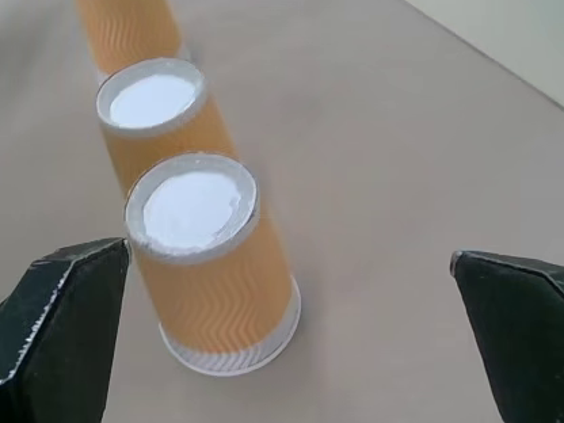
Question: Let me check the distance from the spot at pixel column 126, row 94 to the spot at pixel column 90, row 35.
a: 4.9 cm b: 20.4 cm c: 7.8 cm d: 12.6 cm
Answer: d

Question: Find out if the spot at pixel column 496, row 174 is farther than 20 cm from the camera
a: No b: Yes
Answer: b

Question: Say how far the spot at pixel column 128, row 86 is from the spot at pixel column 16, row 166.
a: 13.6 cm b: 7.7 cm
Answer: a

Question: The spot at pixel column 269, row 282 vs the spot at pixel column 42, row 38: is the first one farther from the camera?
a: Yes b: No
Answer: b

